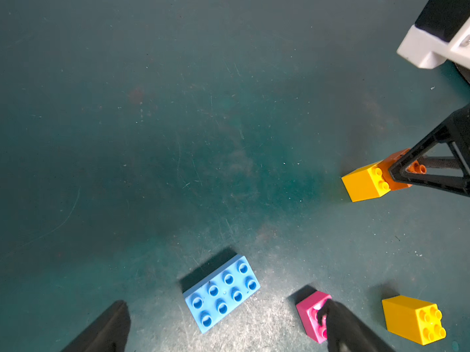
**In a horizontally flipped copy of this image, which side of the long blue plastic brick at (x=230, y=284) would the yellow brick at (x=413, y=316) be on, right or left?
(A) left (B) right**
A

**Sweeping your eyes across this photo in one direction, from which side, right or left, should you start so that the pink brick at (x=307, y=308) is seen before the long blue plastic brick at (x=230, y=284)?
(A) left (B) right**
B

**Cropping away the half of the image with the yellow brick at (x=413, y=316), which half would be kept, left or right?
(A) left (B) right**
A

